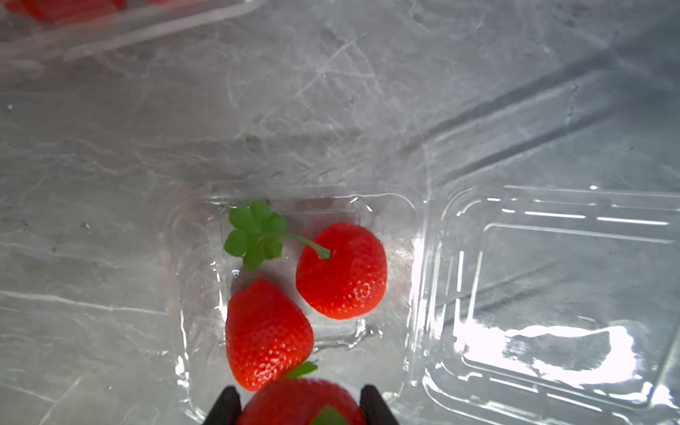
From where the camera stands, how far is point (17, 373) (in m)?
0.134

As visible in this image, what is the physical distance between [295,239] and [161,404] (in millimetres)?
115

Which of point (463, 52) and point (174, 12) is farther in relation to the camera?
point (463, 52)

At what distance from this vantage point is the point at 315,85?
134mm

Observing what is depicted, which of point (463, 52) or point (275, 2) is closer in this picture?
point (275, 2)

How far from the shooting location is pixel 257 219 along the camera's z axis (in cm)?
14.2

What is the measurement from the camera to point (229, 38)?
0.123 m

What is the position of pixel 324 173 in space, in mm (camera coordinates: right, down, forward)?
(-8, -17, 144)

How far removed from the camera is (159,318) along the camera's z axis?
5.63 inches

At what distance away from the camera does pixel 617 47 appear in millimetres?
158

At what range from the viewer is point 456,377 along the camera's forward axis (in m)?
0.188

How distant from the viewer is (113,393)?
147mm

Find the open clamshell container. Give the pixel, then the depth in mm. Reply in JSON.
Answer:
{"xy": [186, 377], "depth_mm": 153}

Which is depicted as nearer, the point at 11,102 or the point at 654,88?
the point at 11,102

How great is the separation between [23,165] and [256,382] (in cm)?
13.2

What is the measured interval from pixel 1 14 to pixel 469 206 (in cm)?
21.0

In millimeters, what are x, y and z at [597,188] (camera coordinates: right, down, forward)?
(128, -11, 175)

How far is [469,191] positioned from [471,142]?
22 mm

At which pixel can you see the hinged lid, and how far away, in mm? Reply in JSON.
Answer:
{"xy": [563, 300], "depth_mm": 188}
